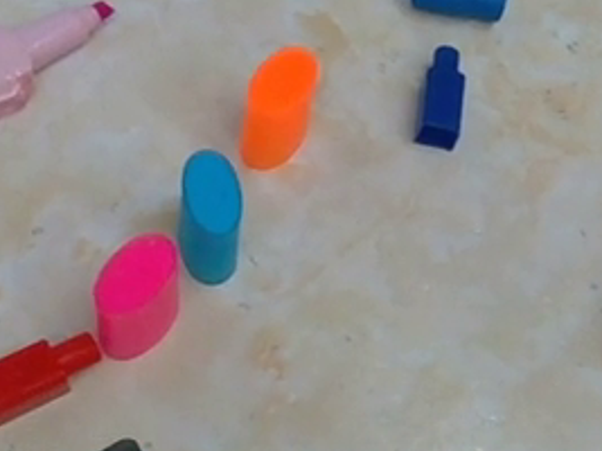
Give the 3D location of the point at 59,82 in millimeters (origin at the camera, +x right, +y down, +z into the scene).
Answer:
(-70, -42, 309)

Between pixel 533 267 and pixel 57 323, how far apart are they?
5.54 inches

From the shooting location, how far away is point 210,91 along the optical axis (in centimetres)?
31.5

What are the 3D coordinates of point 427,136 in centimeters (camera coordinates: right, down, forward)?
(4.1, -2.8, 31.1)

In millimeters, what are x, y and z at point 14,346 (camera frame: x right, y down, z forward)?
(-75, 33, 269)

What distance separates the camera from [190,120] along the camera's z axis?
0.309 metres

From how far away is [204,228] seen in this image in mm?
259

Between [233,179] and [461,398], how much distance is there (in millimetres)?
89

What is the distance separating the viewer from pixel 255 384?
271 mm

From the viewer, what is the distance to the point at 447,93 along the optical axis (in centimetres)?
31.2

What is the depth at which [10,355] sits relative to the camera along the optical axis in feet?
0.842

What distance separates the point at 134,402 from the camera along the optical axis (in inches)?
10.45

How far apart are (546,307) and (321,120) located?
92 millimetres

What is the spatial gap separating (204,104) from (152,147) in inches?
0.87

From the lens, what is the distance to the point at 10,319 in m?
0.272

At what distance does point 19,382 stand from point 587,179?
0.608 ft

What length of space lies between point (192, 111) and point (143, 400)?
93mm

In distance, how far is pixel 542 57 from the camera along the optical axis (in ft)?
1.112

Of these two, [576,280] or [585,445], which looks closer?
[585,445]
